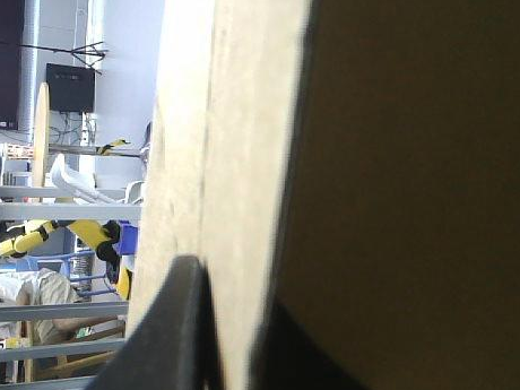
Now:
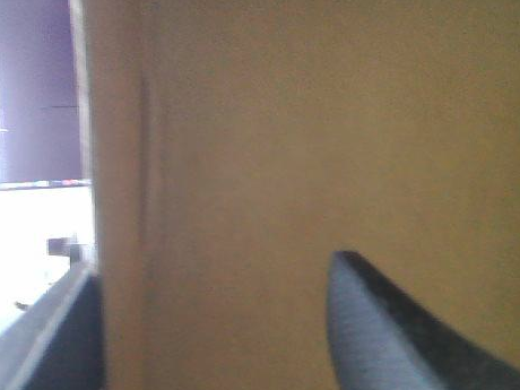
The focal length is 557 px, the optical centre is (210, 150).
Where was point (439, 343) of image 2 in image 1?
on the gripper
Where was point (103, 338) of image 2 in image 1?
on the gripper
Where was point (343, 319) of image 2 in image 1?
on the gripper
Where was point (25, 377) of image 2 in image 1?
on the gripper
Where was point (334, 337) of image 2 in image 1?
on the gripper
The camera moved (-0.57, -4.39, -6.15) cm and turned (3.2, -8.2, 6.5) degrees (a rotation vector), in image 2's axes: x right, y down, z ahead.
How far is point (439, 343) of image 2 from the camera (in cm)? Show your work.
Same point in image 1: it moves with the camera, so can't triangulate
Estimated depth ≈ 8.0 cm
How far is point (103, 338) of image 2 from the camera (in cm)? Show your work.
Same point in image 1: it moves with the camera, so can't triangulate
Estimated depth ≈ 11.1 cm
